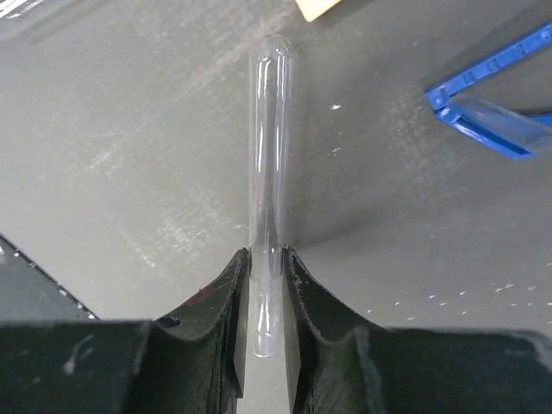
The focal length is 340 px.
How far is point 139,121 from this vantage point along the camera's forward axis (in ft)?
0.442

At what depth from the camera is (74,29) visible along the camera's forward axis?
0.120 meters

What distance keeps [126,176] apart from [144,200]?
1.3cm

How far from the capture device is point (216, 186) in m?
0.145

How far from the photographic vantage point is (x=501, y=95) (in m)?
0.106

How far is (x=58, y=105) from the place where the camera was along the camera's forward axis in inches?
5.41

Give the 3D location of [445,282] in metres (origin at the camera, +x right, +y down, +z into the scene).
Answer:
(0.076, 0.032, 0.150)

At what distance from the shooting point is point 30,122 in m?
0.144

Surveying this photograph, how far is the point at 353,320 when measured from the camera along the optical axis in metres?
0.075

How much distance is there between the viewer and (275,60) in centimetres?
11.2

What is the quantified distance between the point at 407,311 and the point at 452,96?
10.3cm

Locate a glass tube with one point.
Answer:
[270, 129]

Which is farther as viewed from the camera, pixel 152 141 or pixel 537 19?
pixel 152 141

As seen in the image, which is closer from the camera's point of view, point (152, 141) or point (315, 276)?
point (152, 141)

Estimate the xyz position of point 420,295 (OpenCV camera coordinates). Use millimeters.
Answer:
(67, 40, 156)

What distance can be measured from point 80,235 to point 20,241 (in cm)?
4.2

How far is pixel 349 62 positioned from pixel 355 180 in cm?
4.3

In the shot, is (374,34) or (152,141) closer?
(374,34)
